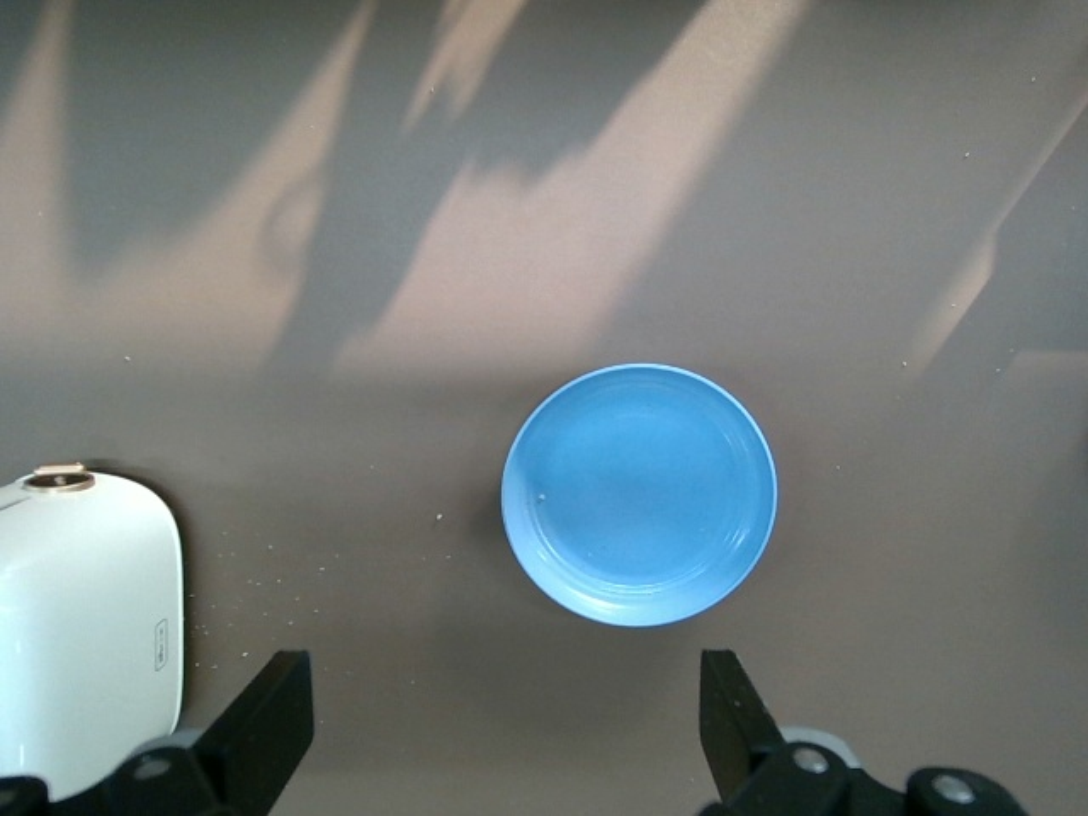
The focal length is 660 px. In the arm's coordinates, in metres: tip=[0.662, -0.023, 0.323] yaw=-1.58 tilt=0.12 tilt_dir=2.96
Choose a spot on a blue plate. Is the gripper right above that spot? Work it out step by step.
Blue plate: at (640, 493)
Where the gripper would land: (543, 411)
Offset right in the picture ≈ 0.071 m
Offset up in the picture ≈ -0.067 m
Picture right, in the arm's axes = (cos(yaw), sin(yaw)) = (cos(-1.58), sin(-1.58)) = (-0.009, -1.000)
Picture up, in the arm's axes = (-sin(yaw), cos(yaw)) = (1.000, -0.009)
Move = offset right × picture right + offset up × picture up = 0.071 × (-0.009, -1.000) + (-0.067) × (1.000, -0.009) = (-0.068, -0.070) m
Target = tip + move = (0.662, -0.023) + (-0.068, -0.070) = (0.594, -0.093) m
Distance to move = √((-0.068)² + (-0.070)²) = 0.098 m
Lined up (within 0.02 m)? 0.098 ≥ 0.02, so no
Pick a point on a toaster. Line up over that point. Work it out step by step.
Toaster: at (77, 638)
Where the gripper would land: (543, 411)
Offset right in the picture ≈ -0.277 m
Offset up in the picture ≈ -0.110 m
Picture right, in the arm's axes = (cos(yaw), sin(yaw)) = (cos(-1.58), sin(-1.58)) = (-0.009, -1.000)
Picture up, in the arm's axes = (-sin(yaw), cos(yaw)) = (1.000, -0.009)
Move = offset right × picture right + offset up × picture up = -0.277 × (-0.009, -1.000) + (-0.110) × (1.000, -0.009) = (-0.108, 0.278) m
Target = tip + move = (0.662, -0.023) + (-0.108, 0.278) = (0.554, 0.255) m
Distance to move = √((-0.108)² + 0.278²) = 0.298 m
Lined up already (within 0.02 m)? 0.298 ≥ 0.02, so no
